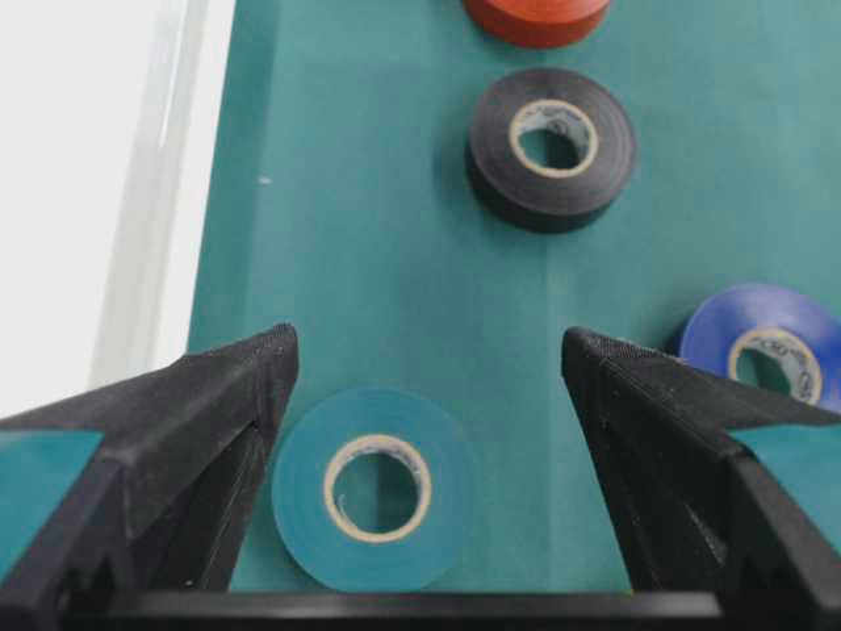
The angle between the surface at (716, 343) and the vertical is 87°.
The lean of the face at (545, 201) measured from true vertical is 89°.
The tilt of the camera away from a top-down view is 22°.
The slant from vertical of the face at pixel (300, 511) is 82°.
